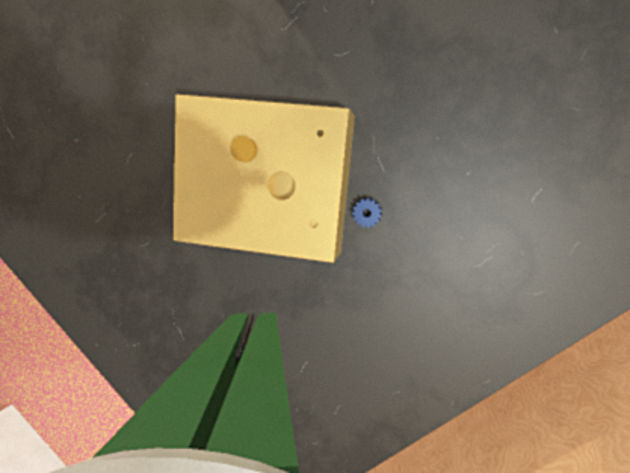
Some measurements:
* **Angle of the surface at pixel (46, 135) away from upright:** 90 degrees
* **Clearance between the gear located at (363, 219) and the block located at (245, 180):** 1.0 centimetres
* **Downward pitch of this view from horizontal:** 74 degrees
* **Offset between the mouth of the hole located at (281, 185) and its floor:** 1.6 centimetres
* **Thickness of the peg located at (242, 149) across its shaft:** 2.4 centimetres
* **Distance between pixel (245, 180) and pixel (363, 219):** 12.3 centimetres
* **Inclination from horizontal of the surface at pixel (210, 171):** 0 degrees
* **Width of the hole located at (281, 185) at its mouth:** 2.8 centimetres
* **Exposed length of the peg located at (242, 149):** 0.8 centimetres
